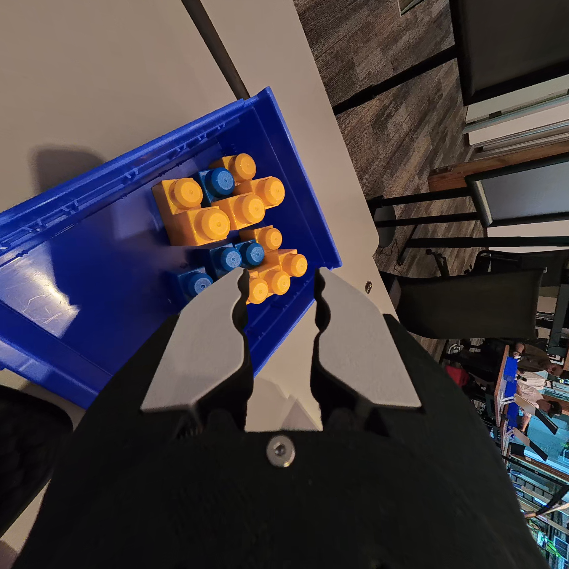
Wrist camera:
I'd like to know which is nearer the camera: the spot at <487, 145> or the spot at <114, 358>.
The spot at <114, 358>.

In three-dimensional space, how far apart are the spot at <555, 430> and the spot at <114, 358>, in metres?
Roughly 4.74m.

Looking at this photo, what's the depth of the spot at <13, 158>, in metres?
Roughly 0.19m.

